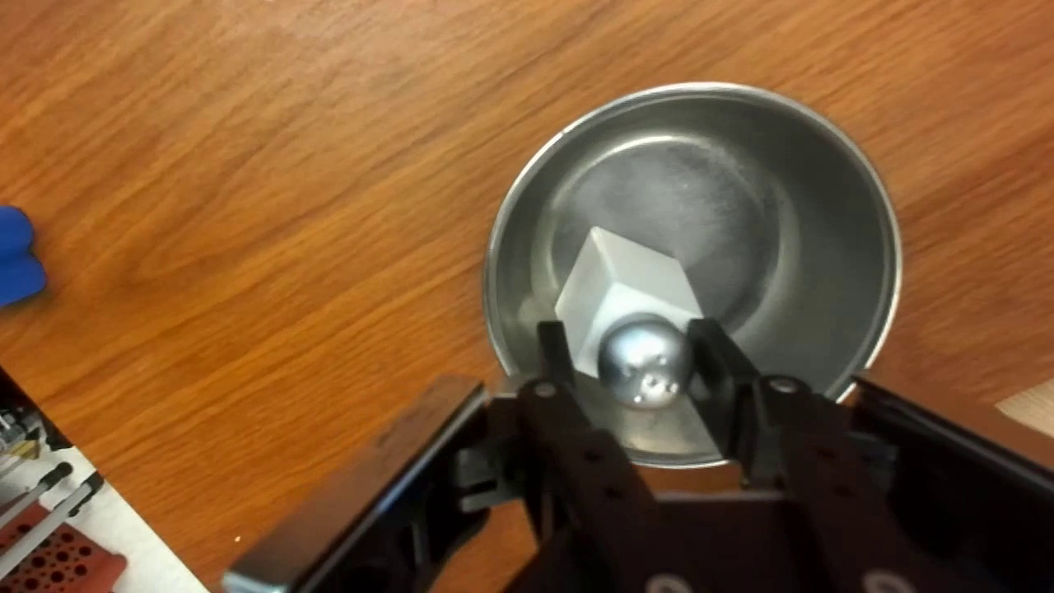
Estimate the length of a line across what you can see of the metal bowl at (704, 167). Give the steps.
Actual span ≈ 11.3 cm
Opposite edges: (496, 219), (899, 250)
Apparent span = √((899 − 496)² + (250 − 219)²) = 404 px
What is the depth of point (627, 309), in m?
0.169
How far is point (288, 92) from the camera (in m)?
0.214
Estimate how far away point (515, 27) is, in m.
0.203
